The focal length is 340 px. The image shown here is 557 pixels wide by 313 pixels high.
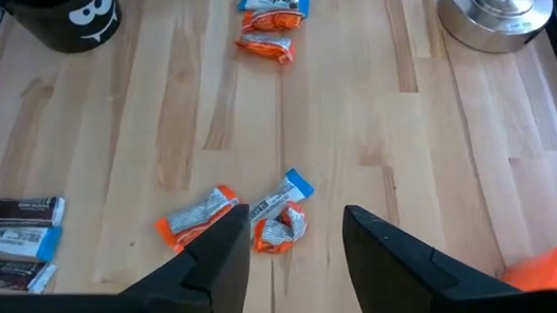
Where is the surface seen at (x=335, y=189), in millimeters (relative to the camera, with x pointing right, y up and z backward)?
(60, -35, -365)

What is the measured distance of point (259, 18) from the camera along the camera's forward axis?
1.433 feet

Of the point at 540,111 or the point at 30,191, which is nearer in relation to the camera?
the point at 30,191

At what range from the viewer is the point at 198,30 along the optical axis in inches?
17.69

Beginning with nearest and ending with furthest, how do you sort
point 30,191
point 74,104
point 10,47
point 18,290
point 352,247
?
point 352,247 < point 18,290 < point 30,191 < point 74,104 < point 10,47

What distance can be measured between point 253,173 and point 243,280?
0.920ft

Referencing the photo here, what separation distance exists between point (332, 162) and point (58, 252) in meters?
0.295

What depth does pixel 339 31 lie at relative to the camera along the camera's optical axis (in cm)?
45.3

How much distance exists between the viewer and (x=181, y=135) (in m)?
0.387

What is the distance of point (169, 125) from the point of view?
1.287ft

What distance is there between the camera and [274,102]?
1.337 feet

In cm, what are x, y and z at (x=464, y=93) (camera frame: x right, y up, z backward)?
(22.4, 7.6, -41.8)

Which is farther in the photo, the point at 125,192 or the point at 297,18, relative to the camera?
the point at 297,18

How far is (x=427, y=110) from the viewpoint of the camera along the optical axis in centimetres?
40.7

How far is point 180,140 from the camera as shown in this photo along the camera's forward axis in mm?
385

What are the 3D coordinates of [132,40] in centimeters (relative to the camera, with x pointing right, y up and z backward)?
(-18.8, 14.9, -44.0)

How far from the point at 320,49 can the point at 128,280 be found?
0.344m

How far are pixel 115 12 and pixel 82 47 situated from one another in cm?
6.0

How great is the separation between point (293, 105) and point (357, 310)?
229 millimetres

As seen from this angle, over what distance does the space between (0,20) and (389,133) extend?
20.58 inches

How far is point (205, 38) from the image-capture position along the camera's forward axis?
1.456 feet

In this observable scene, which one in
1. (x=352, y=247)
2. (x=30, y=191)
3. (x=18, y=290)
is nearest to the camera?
(x=352, y=247)

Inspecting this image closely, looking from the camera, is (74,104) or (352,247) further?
(74,104)
